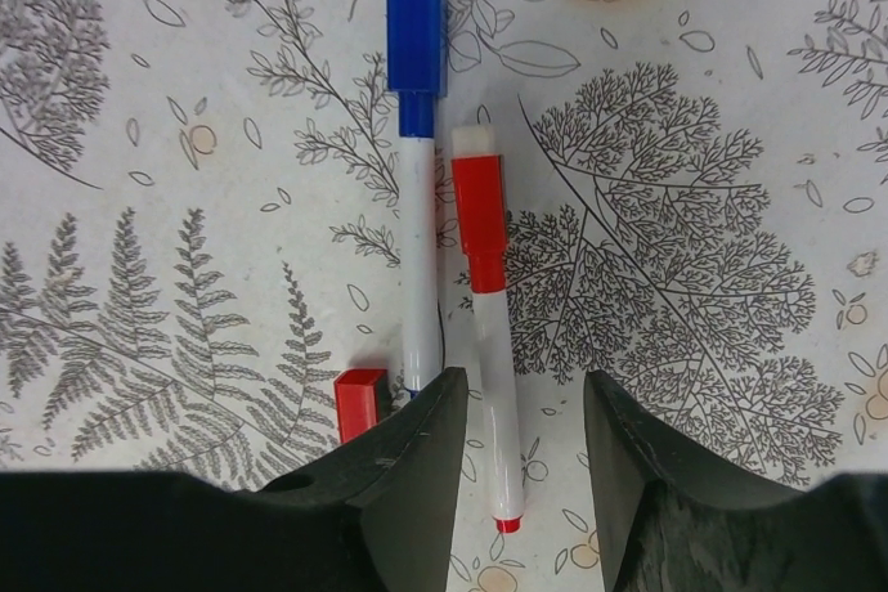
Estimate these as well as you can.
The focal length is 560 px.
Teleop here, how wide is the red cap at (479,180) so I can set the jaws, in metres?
0.011 metres
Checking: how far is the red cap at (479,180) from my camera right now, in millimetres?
135 millimetres
